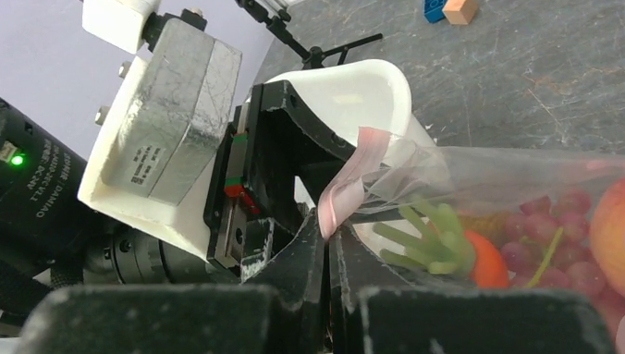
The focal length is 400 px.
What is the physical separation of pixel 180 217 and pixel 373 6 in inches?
26.06

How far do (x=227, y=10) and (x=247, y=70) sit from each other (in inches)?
5.67

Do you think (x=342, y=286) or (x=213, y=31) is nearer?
(x=342, y=286)

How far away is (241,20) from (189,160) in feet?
3.033

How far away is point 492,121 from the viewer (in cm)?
43.8

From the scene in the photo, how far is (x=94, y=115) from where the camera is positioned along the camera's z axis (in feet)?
2.544

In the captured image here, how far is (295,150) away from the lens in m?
0.192

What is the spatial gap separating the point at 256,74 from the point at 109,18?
83.5 cm

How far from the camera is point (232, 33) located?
37.35 inches

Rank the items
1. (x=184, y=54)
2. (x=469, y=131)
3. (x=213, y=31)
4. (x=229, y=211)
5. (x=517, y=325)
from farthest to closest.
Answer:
(x=213, y=31) > (x=469, y=131) > (x=229, y=211) > (x=184, y=54) > (x=517, y=325)

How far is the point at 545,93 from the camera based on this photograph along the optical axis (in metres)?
0.407

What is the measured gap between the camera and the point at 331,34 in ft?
2.500

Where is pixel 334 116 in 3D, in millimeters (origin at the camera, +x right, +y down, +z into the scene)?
(30, -79, 523)

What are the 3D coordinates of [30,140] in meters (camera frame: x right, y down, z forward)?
(-0.104, -0.014, 0.151)

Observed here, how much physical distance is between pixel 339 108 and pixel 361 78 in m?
0.087

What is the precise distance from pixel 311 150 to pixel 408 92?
0.580 ft

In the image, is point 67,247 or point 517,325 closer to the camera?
point 517,325

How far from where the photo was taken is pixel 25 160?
0.488 ft

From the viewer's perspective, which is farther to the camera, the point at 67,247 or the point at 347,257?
the point at 67,247

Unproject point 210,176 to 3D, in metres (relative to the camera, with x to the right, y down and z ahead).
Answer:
(-0.040, 0.000, 0.161)

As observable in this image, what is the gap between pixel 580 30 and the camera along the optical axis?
411 mm

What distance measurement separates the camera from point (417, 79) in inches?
21.59

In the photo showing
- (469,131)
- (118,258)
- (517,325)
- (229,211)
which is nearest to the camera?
(517,325)
